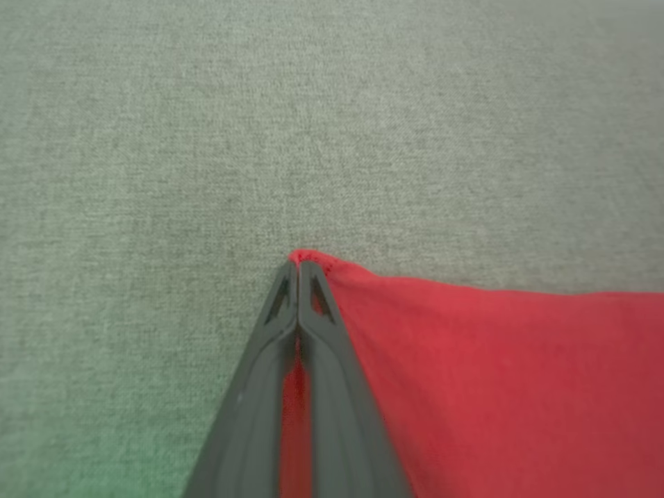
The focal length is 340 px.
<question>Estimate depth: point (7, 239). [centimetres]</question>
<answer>Estimated at 8.1cm.</answer>
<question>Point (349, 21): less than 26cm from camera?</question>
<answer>Yes.</answer>
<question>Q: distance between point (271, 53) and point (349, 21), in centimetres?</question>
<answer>~3.8cm</answer>
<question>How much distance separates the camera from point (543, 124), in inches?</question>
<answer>It's about 5.2in away.</answer>
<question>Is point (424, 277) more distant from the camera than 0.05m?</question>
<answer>Yes.</answer>
